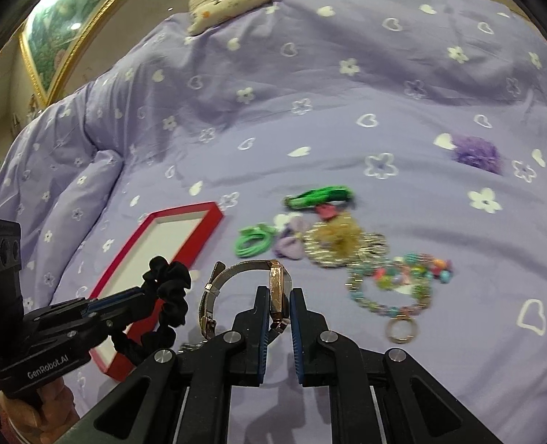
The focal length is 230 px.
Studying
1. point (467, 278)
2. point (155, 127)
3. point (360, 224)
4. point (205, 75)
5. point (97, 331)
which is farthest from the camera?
point (155, 127)

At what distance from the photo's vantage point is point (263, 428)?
109mm

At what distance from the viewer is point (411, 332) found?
13.0 cm

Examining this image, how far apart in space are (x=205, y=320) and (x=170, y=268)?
54mm

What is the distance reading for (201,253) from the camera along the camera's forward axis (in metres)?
0.30

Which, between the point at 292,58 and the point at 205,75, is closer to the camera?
the point at 292,58

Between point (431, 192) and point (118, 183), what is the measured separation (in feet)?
2.98

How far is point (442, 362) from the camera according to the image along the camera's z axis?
100mm

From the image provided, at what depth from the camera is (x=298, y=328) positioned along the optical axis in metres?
0.09

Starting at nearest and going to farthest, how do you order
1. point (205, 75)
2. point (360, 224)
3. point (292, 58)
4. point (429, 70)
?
point (360, 224) < point (429, 70) < point (292, 58) < point (205, 75)

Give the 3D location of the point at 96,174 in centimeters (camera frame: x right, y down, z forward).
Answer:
(-65.6, -19.0, 63.4)

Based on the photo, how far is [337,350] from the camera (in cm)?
7.0

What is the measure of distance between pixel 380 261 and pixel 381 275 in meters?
0.02

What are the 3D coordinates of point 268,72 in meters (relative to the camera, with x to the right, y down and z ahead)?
(-0.014, -0.350, 0.442)

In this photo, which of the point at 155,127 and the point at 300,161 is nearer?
the point at 300,161

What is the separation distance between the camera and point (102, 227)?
1.858ft

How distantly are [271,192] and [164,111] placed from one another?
459 millimetres

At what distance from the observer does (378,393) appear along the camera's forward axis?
0.190ft

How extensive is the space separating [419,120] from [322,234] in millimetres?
297

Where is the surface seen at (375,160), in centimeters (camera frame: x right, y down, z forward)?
(13.5, -8.3, 27.1)

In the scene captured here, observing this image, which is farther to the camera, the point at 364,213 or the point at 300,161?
the point at 300,161

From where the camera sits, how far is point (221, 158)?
0.47 m

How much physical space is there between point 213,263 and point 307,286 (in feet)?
0.42
